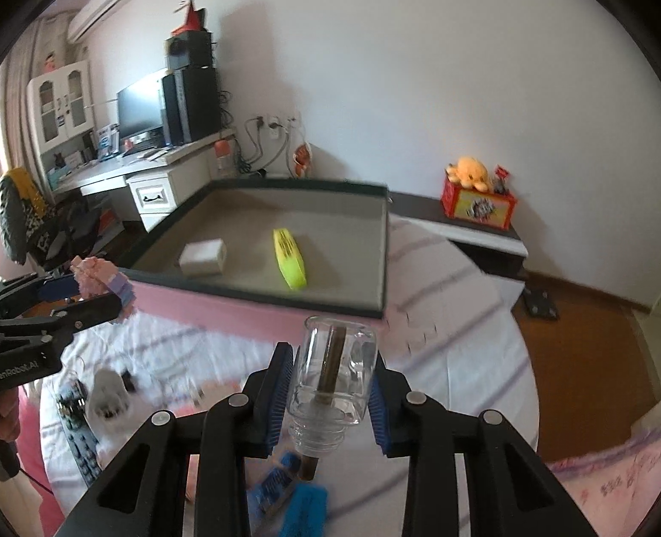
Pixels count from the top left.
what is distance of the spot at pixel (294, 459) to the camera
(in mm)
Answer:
Approximately 129 millimetres.
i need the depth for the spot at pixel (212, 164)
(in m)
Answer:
Approximately 1.073 metres.
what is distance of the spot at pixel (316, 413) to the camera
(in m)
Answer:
Approximately 0.094 metres.
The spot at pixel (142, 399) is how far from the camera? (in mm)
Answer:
Approximately 157 millimetres.
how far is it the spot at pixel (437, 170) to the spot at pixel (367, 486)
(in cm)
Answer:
Approximately 127.9 centimetres.
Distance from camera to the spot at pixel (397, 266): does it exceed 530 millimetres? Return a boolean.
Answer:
False
